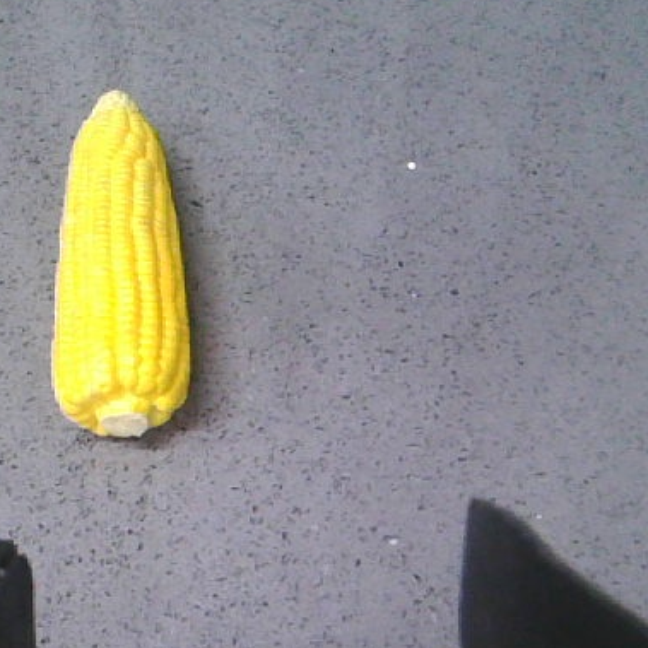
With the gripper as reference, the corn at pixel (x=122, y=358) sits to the left.
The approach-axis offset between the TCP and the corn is 0.180m.
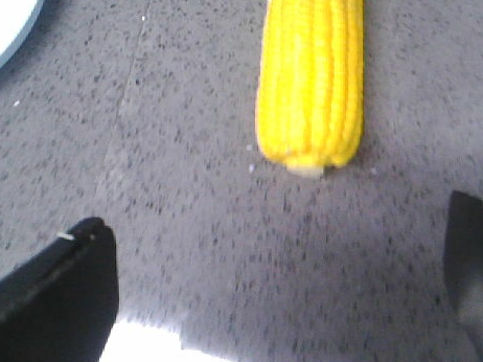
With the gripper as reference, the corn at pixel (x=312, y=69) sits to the right.
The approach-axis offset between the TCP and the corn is 0.131m.
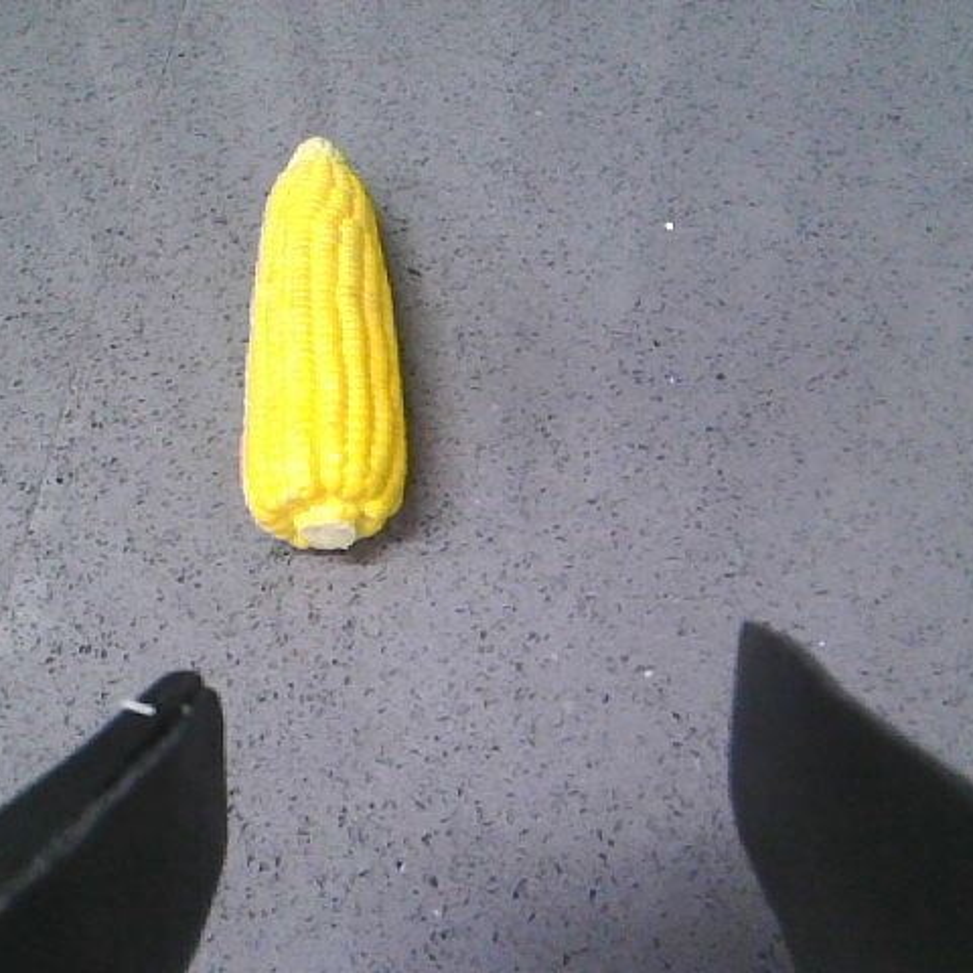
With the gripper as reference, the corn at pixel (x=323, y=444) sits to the left.
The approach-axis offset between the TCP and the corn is 0.181m.
